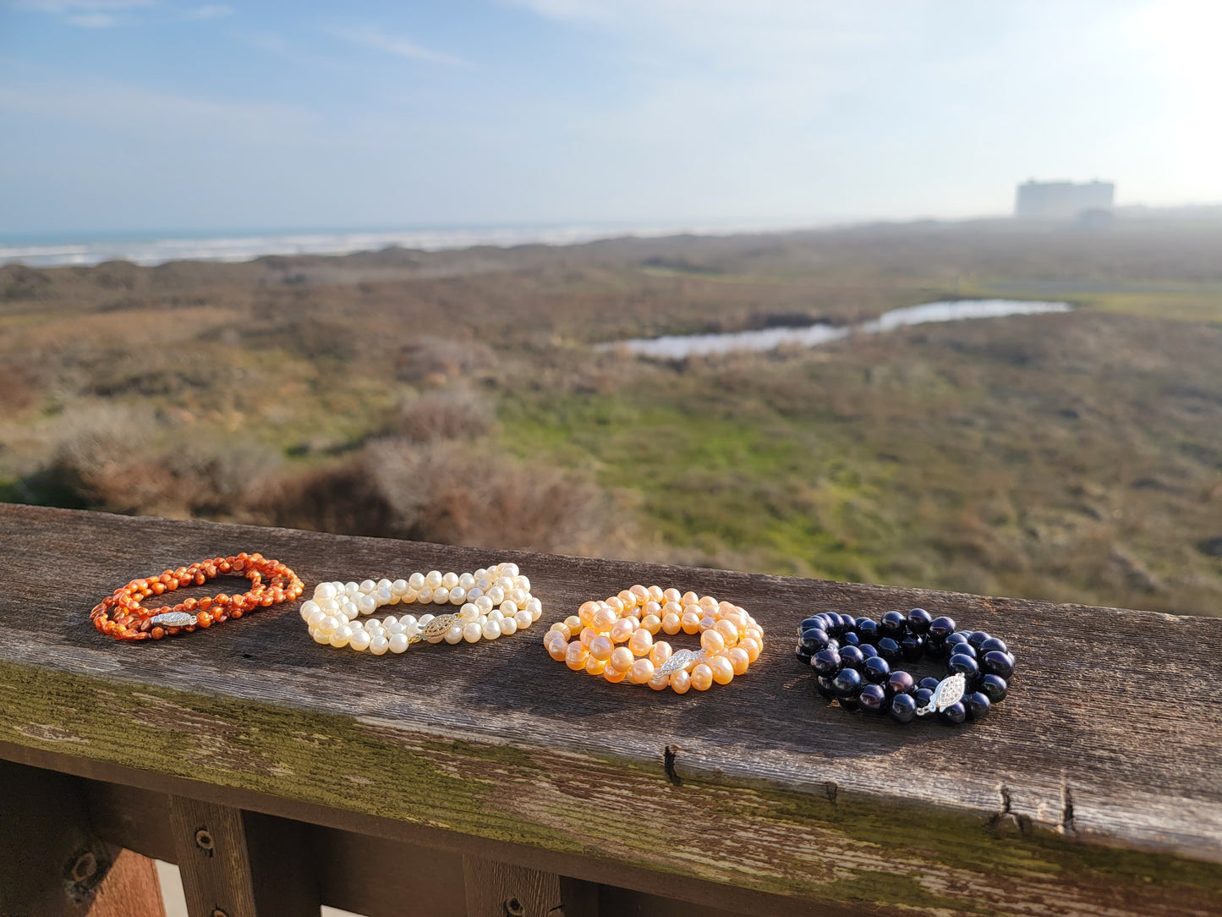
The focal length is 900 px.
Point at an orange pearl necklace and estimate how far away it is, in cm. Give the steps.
Location: (653, 659)
Edge pixels: (545, 637), (763, 642)
Size in pixels = sqrt((763 - 545)^2 + (642 - 637)^2) = 218 px
True size: about 8.9 cm
Distance from the camera = focal length * true size / size in pixels = 900 * 8.9 / 218 = 36.7 cm
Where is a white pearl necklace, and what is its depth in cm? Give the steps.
Location: (469, 623)
Edge pixels: (304, 619), (538, 599)
Size in pixels = sqrt((538 - 304)^2 + (619 - 599)^2) = 235 px
True size: about 10.5 cm
Distance from the camera = focal length * true size / size in pixels = 900 * 10.5 / 235 = 40.2 cm
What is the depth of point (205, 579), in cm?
45.3
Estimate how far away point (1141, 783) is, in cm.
28.6
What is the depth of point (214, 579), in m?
0.456
